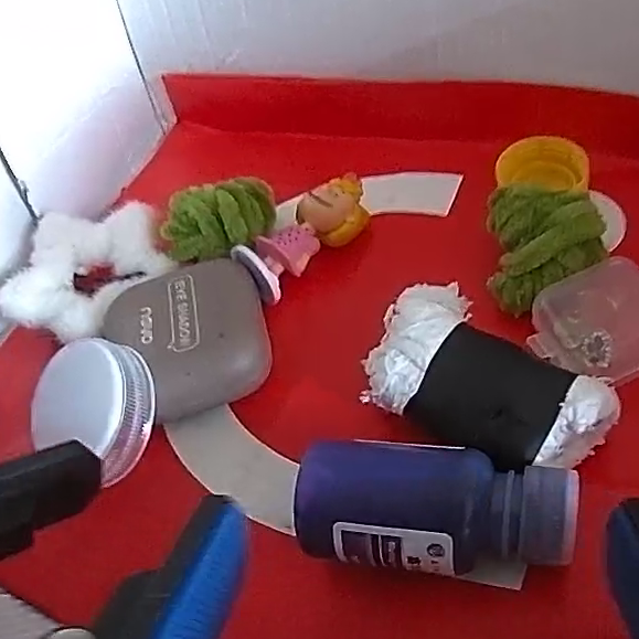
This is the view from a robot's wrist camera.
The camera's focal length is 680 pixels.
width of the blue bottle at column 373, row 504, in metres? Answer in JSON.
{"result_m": 0.026}
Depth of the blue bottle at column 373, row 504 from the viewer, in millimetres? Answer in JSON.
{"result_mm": 131}
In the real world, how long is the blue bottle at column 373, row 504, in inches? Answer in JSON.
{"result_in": 2.3}
